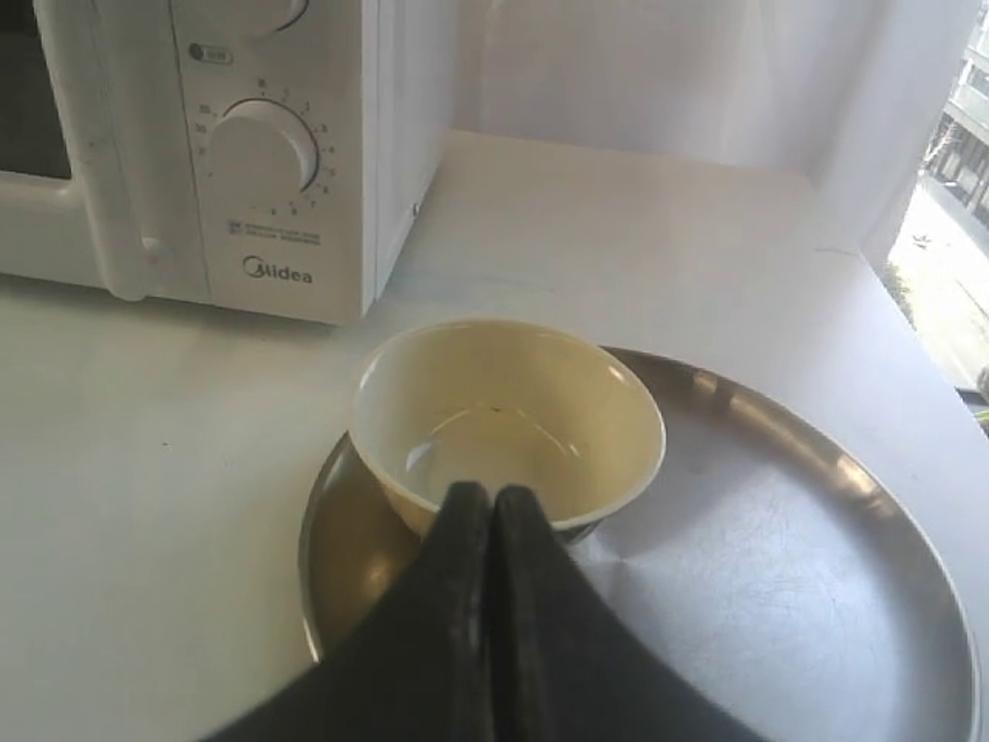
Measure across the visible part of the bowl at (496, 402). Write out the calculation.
Actual size ≈ 12.0 cm
Edges: (349, 429), (662, 423)
Apparent size = √((662 - 349)² + (429 - 423)²) = 313 px
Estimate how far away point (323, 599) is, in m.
0.27
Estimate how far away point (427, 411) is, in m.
0.35
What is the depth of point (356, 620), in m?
0.27
